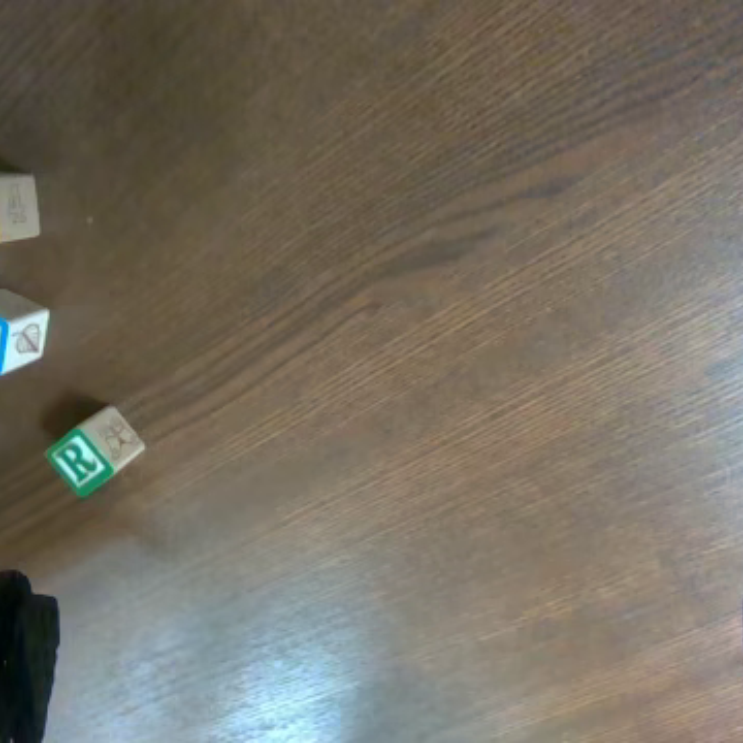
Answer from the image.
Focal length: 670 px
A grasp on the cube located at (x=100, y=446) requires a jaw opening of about 42mm.
